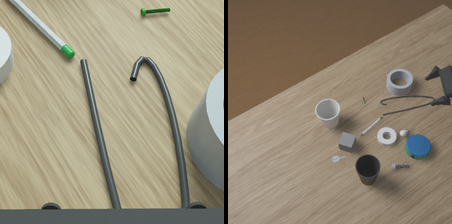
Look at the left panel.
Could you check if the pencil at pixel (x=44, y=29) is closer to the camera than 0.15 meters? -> No
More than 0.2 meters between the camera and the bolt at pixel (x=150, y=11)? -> Yes
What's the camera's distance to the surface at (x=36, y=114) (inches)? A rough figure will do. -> 12
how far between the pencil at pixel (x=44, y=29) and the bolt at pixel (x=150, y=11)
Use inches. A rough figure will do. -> 4
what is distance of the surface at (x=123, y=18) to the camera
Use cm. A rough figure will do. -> 37
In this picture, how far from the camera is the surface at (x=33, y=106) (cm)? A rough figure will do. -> 30
